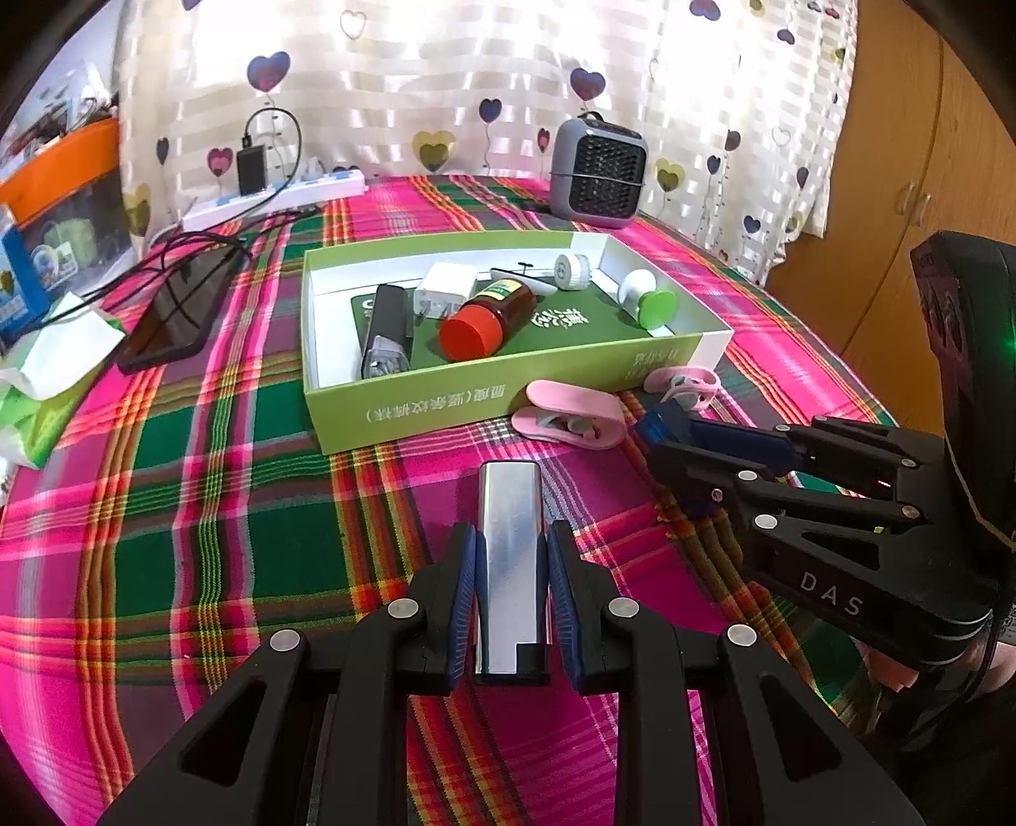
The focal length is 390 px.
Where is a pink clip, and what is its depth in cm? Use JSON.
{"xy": [569, 414], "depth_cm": 17.2}
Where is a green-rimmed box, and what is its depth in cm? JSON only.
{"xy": [354, 411], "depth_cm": 13.9}
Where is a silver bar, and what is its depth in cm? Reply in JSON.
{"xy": [513, 617], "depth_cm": 10.1}
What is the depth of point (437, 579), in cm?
8.8
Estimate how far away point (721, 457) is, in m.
0.127
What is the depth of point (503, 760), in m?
0.086
